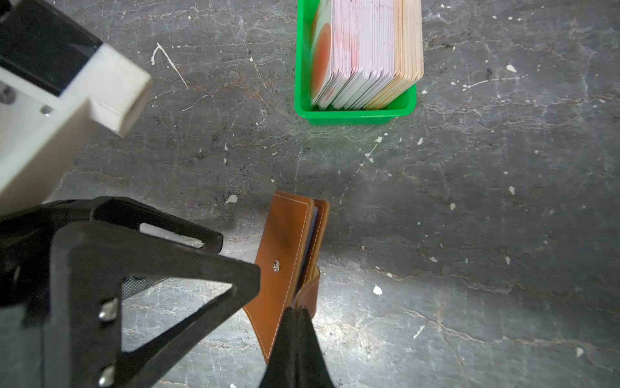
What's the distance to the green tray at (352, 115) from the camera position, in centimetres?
17.4 centimetres
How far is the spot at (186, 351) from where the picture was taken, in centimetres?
9.5 centimetres
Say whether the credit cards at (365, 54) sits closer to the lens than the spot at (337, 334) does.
yes
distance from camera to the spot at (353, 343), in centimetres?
19.4 centimetres
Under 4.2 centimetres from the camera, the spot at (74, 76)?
no
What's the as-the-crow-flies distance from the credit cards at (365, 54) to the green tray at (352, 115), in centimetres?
4.2 centimetres
